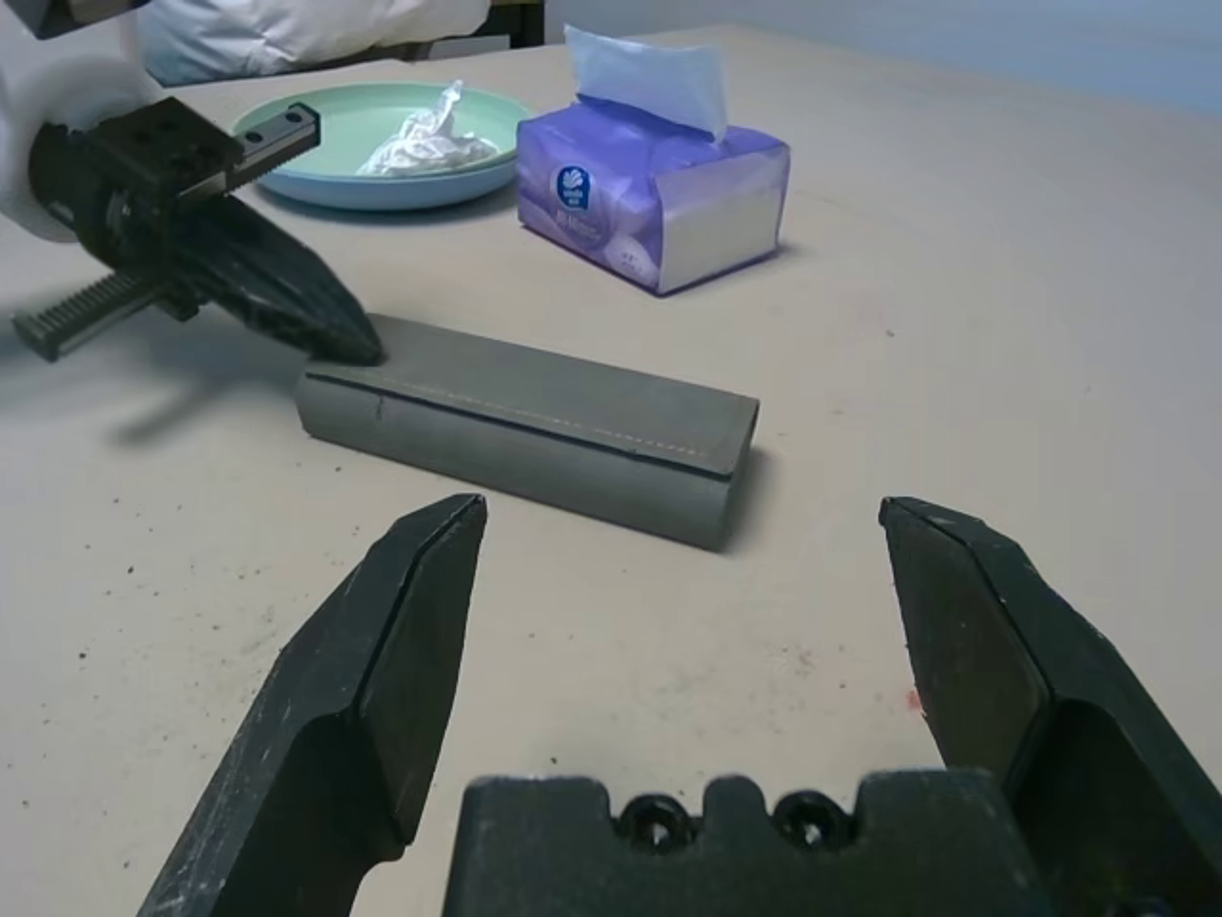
Operator: Would the tissue seen at [638, 180] make it through a 60 mm-wide passage?
a: Yes
b: No
Robot: b: No
